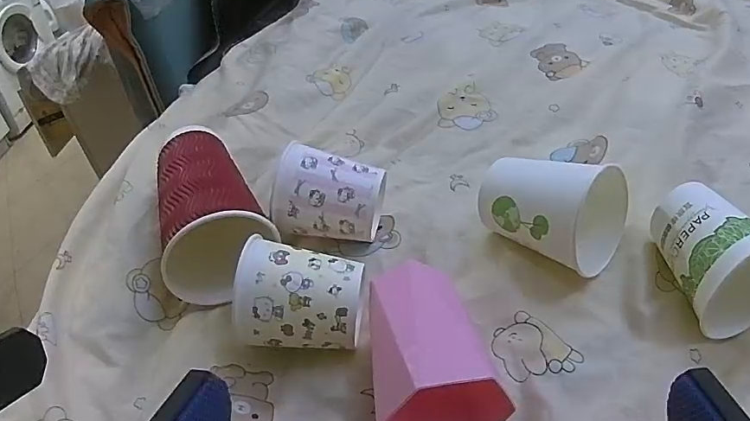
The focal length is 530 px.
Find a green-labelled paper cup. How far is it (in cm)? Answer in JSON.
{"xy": [715, 258], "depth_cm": 26.7}
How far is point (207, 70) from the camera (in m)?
0.660
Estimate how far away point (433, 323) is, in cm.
26.2
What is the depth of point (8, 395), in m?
0.105
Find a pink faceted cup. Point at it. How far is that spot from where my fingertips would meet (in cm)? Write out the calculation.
Where the fingertips would meet: pixel (452, 369), depth ~ 12.9 cm
Pink faceted cup: pixel (430, 366), depth ~ 23.7 cm
Ahead = object depth - fingertip depth = 23.7 - 12.9 = 10.8 cm
Right of the fingertips ~ -0.9 cm
Down from the fingertips ~ 2.9 cm
Total distance = sqrt(ahead**2 + right**2 + down**2) = sqrt(10.8**2 + (-0.9)**2 + 2.9**2) = 11.2 cm
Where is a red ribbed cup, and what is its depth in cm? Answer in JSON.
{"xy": [201, 202], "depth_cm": 32.2}
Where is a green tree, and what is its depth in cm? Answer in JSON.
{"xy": [551, 210], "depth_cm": 31.0}
